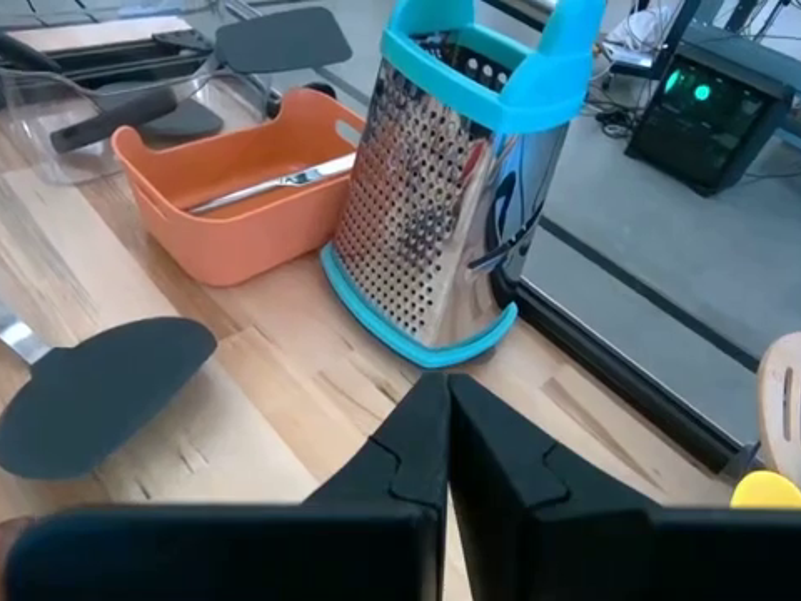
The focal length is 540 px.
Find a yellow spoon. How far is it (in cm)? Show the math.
Location: (765, 491)
Opposite edges: (735, 489), (798, 489)
Size in the image = 798 - 735 = 63 px
Real size: about 3.1 cm
Depth = focal length * real size / size in the image = 540 * 3.1 / 63 = 26.6 cm
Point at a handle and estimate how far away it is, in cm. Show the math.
Location: (156, 102)
Opposite edges: (54, 146), (174, 96)
Size in the image = sqrt((174 - 54)^2 + (146 - 96)^2) = 130 px
Real size: about 11.7 cm
Depth = focal length * real size / size in the image = 540 * 11.7 / 130 = 48.6 cm
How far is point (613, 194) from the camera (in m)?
2.380
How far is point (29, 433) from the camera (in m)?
0.301
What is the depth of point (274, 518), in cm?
3.4
